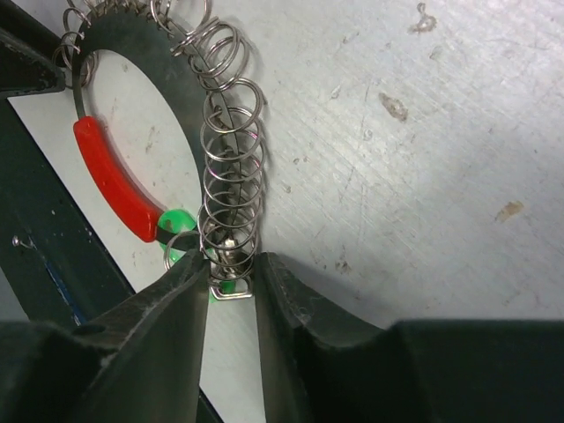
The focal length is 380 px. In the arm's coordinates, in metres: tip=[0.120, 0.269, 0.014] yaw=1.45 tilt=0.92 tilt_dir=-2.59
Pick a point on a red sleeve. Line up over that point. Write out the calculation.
Red sleeve: at (111, 176)
Going straight down, the gripper lands at: (236, 255)
Gap right in the picture ≈ -0.083 m
Gap up in the picture ≈ 0.025 m
Picture right, in the arm's axes = (cos(yaw), sin(yaw)) = (cos(1.45), sin(1.45)) = (0.121, 0.993)
Picture up, in the arm's axes = (-sin(yaw), cos(yaw)) = (-0.993, 0.121)
Move = gap right × picture right + gap up × picture up = -0.083 × (0.121, 0.993) + 0.025 × (-0.993, 0.121) = (-0.035, -0.079) m
New position = tip + move = (0.120, 0.269) + (-0.035, -0.079) = (0.085, 0.190) m
Distance to move = √((-0.035)² + (-0.079)²) = 0.086 m
Lined up before moving (within 0.02 m)? 0.086 ≥ 0.02, so no
